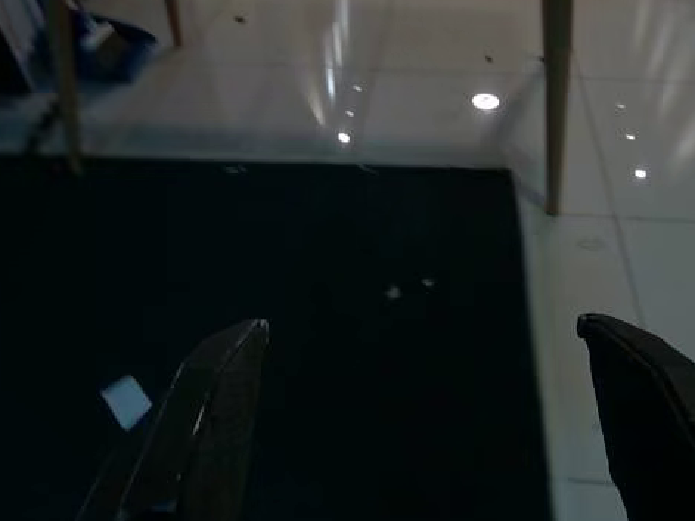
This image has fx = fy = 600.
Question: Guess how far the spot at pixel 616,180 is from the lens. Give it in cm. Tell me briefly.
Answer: Roughly 120.5 centimetres.

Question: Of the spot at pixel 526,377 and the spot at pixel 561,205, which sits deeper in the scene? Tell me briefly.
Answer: The spot at pixel 561,205, by depth.

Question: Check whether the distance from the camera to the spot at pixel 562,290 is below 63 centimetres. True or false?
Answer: false

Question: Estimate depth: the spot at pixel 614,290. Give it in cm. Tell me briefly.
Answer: I'd estimate 101.0 centimetres.

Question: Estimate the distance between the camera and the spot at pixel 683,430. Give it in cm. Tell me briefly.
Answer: It's roughly 7.5 centimetres from the lens.

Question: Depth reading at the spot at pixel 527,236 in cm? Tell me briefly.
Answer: About 111.1 centimetres from the camera.

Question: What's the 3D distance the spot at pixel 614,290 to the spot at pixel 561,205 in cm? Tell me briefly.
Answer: Somewhere around 22.3 centimetres.

